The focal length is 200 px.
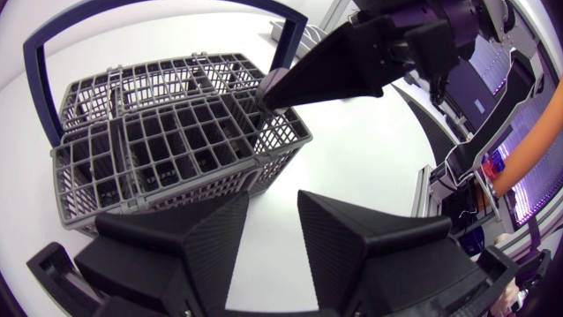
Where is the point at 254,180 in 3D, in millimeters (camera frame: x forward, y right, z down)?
(191, -26, 21)

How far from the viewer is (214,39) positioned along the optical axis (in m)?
0.452

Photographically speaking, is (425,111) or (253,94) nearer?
(253,94)

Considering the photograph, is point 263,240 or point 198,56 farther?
point 263,240

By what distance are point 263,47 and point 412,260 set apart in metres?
0.601

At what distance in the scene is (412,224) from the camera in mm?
43

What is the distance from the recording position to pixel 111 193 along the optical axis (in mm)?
171

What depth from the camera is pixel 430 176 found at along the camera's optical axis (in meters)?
0.420

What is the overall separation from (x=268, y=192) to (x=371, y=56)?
0.217 meters

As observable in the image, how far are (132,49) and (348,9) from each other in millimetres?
1611

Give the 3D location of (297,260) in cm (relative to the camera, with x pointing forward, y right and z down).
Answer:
(23.1, 2.2, 12.9)

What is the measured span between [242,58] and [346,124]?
11.85 inches

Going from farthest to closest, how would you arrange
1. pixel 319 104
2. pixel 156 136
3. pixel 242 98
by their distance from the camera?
pixel 319 104 → pixel 242 98 → pixel 156 136

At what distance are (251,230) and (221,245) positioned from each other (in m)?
0.176

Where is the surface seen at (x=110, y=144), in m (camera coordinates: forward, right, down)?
(0.101, -0.118, -0.007)

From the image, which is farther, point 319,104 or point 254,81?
point 319,104

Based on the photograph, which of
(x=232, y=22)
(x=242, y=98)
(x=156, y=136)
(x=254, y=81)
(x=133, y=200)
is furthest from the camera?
(x=232, y=22)

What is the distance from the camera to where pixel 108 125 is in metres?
0.104

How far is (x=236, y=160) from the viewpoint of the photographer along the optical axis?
139 mm

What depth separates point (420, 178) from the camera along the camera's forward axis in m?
0.444

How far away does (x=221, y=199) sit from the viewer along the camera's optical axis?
0.081 meters

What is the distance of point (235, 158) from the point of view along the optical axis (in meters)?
0.140

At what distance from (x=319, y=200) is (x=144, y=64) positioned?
0.659ft
